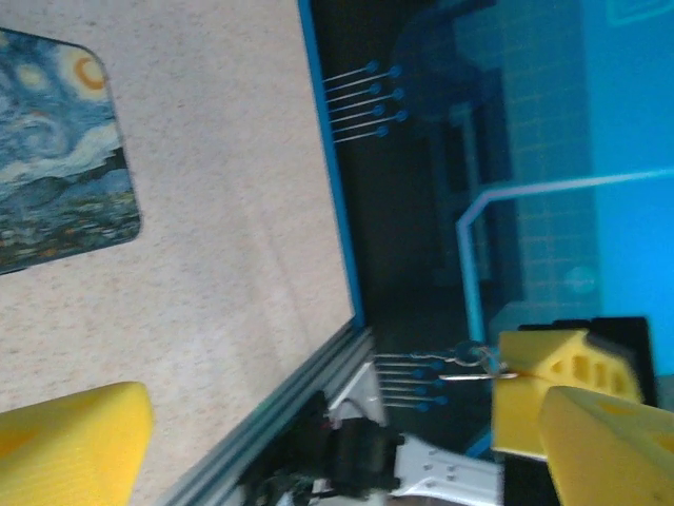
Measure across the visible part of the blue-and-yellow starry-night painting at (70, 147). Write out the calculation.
True size: about 13.1 cm
Edge pixels: (70, 44), (70, 254)
Size in the image = 254 - 44 = 210 px
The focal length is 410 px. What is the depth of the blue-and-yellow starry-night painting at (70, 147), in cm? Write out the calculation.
Depth = focal length * true size / size in the image = 410 * 13.1 / 210 = 25.6 cm
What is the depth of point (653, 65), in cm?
55.3
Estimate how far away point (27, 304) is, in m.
0.29
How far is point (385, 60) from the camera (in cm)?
69.9
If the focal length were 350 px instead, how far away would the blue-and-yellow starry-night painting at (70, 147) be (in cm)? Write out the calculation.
Depth = focal length * true size / size in the image = 350 * 13.1 / 210 = 21.8 cm
